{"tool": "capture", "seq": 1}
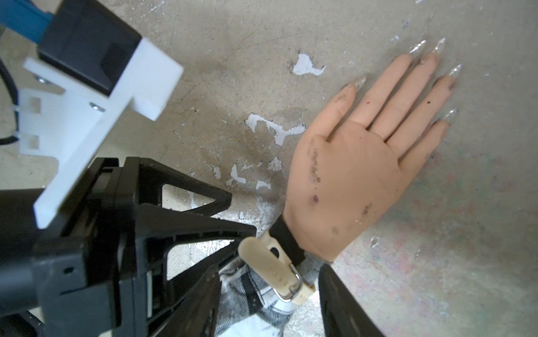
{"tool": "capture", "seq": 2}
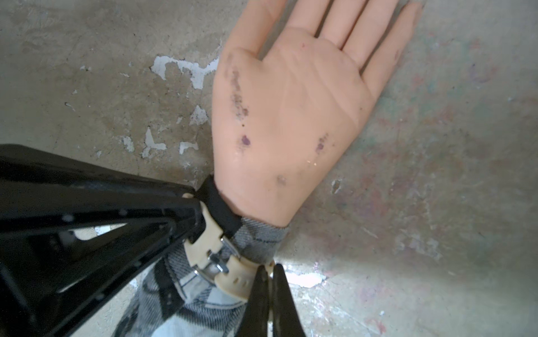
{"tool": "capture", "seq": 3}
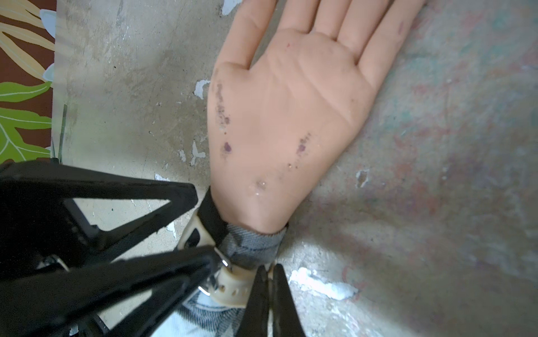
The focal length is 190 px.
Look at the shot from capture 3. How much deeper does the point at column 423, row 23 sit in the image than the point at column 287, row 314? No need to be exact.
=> 3cm.
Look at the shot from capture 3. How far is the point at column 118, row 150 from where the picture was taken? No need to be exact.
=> 27cm.
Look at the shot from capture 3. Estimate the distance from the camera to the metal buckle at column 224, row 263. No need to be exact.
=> 9cm.
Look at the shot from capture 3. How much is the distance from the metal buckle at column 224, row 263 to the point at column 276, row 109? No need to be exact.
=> 8cm.
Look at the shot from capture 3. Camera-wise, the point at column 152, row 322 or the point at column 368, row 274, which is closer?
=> The point at column 152, row 322.
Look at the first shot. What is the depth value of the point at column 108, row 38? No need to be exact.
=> 8cm.
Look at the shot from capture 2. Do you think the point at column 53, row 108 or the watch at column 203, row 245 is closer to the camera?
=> The watch at column 203, row 245.
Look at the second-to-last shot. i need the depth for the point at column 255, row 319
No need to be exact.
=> 6cm.
